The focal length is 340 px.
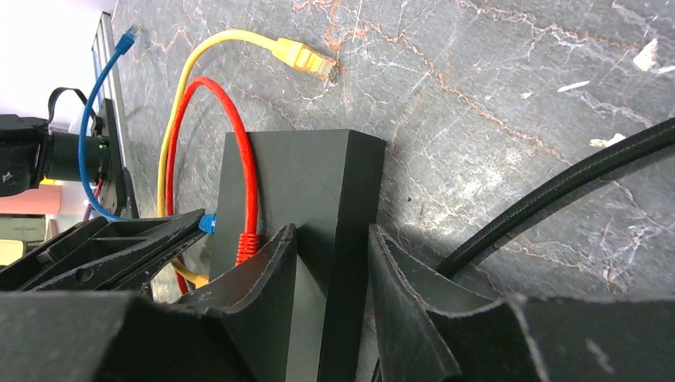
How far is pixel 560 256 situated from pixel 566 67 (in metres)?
0.059

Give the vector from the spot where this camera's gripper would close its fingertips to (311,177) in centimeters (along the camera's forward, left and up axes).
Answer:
(0.0, 0.9, 2.4)

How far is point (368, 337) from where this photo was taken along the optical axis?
15.1cm

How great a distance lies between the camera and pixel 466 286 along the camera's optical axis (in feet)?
0.407

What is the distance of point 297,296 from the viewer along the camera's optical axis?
150mm

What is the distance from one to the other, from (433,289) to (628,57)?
88 mm

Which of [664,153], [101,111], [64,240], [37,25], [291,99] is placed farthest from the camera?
[37,25]

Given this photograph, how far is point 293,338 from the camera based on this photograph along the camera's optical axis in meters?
0.150

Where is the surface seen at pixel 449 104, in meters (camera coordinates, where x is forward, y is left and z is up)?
(0.134, -0.044, 0.034)

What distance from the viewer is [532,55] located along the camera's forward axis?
0.114 meters

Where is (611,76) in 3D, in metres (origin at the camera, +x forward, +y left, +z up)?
(0.099, -0.080, 0.034)

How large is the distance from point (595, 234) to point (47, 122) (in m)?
0.537

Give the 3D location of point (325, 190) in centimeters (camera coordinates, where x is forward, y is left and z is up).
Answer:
(14.4, 0.4, 0.1)

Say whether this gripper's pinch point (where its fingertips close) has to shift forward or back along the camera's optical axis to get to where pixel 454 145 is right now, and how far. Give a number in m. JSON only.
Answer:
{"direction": "back", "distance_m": 0.018}

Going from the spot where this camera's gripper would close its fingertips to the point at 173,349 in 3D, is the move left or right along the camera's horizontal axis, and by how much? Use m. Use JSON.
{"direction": "left", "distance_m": 0.018}

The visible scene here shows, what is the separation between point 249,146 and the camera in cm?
18.3

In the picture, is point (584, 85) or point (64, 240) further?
point (64, 240)

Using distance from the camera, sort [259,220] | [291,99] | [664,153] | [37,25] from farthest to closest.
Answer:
[37,25] > [291,99] > [259,220] > [664,153]

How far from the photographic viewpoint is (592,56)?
0.103 metres

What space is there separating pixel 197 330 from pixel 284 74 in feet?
0.619

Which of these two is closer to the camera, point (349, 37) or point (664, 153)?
point (664, 153)

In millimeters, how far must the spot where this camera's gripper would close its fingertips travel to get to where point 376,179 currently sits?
30

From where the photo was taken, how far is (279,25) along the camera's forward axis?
21.9 centimetres

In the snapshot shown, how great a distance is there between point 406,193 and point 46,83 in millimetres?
807

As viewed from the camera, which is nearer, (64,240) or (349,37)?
(349,37)

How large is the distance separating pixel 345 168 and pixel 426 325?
0.298ft

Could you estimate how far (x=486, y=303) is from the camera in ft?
0.222
